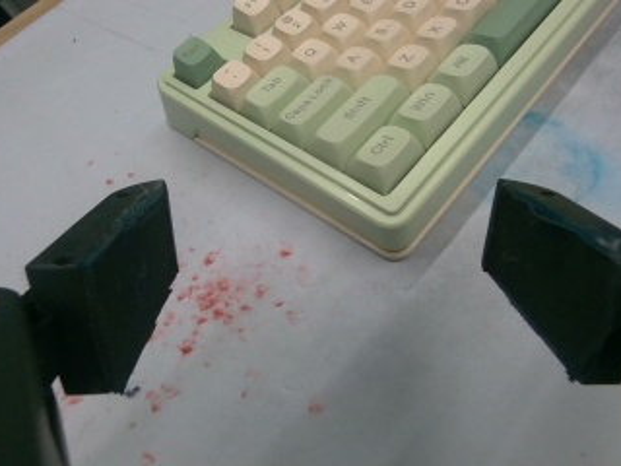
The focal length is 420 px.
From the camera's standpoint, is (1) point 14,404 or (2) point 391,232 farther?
(2) point 391,232

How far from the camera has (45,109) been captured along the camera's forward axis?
10.51 inches

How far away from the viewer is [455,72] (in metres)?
0.150

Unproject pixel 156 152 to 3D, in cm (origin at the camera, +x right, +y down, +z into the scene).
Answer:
(-7.9, -4.1, 21.6)

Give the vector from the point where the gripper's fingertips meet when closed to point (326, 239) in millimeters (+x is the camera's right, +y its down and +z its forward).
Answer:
(2, 7, 54)

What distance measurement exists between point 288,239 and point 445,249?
5.9 cm

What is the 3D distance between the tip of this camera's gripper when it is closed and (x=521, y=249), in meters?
0.045

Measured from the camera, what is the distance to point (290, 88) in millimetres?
167

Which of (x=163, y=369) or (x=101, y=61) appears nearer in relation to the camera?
(x=163, y=369)

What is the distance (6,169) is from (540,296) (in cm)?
27.7

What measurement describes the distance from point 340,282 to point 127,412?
87mm

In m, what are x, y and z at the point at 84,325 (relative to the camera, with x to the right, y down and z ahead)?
(-0.038, 0.016, 0.071)

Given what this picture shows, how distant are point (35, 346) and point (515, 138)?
166 millimetres

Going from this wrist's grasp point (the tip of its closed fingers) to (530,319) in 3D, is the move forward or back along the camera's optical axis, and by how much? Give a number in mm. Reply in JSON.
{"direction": "back", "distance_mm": 18}

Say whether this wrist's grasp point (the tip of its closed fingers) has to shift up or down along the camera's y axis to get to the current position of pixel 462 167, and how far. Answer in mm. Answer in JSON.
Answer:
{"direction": "up", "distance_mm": 18}

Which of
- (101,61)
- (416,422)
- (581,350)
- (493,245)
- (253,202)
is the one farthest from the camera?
(101,61)

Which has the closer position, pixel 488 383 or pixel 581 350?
pixel 581 350

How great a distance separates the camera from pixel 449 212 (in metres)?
0.154

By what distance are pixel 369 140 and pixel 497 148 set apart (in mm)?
56

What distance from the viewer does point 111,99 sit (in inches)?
10.00

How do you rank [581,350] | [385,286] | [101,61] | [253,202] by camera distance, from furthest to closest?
1. [101,61]
2. [253,202]
3. [385,286]
4. [581,350]

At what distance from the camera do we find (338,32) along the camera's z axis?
0.177 meters

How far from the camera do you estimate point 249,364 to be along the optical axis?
0.143 m

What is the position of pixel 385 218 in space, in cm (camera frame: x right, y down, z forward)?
(2.4, -0.5, 13.7)

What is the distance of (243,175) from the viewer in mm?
192

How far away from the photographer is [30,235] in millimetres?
206

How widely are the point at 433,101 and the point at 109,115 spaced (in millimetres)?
190
